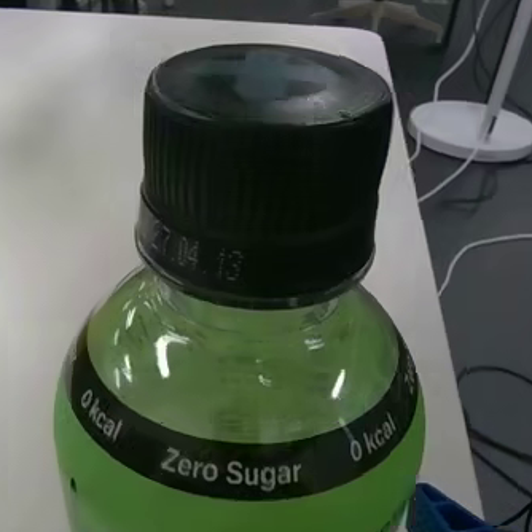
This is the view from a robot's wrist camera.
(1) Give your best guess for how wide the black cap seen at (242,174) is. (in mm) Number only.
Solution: 28
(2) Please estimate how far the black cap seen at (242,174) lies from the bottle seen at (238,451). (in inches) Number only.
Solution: 1.4
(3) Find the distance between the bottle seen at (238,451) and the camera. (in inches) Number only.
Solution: 3.2
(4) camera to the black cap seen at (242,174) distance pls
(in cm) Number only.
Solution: 6.8
